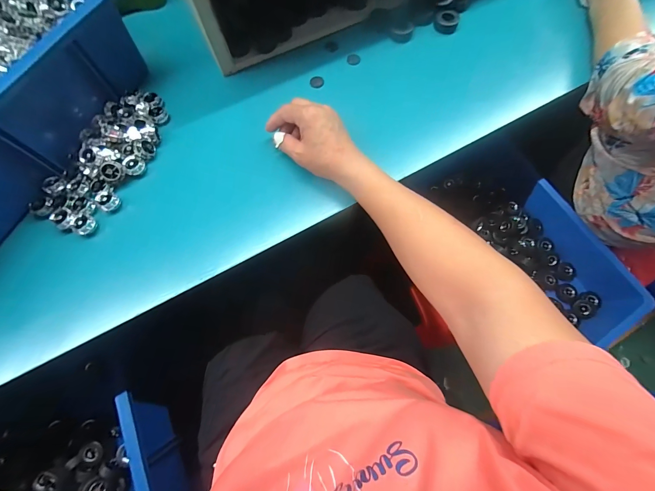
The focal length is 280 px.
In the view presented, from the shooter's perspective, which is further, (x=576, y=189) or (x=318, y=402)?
(x=576, y=189)

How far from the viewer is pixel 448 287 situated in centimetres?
27.7

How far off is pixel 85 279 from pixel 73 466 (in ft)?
1.050

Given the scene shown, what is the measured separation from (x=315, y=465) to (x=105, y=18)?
0.556 meters

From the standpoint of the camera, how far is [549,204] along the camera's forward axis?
23.89 inches

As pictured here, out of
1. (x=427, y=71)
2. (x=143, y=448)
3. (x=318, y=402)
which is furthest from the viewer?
(x=427, y=71)

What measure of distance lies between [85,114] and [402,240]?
450mm

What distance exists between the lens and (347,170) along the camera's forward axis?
32.3 centimetres

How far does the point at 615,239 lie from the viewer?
570 millimetres

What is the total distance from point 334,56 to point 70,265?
1.647ft

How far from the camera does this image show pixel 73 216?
0.349 metres

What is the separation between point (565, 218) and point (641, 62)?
0.291 meters

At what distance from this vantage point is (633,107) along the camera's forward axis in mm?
378

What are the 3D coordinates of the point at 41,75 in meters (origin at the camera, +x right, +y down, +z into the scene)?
(-0.320, -0.190, 0.318)

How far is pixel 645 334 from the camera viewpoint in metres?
1.075

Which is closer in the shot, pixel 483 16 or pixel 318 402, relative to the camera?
pixel 318 402

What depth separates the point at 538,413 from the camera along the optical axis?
0.610 feet

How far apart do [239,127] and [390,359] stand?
425 millimetres

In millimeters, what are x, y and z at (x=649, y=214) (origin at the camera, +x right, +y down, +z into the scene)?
(575, -55, 505)

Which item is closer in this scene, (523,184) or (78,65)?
(78,65)

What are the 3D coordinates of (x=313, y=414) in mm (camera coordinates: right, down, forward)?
(-15, 174, 292)

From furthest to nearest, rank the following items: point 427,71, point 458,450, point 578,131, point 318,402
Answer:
point 578,131 → point 427,71 → point 318,402 → point 458,450

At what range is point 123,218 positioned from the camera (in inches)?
15.11
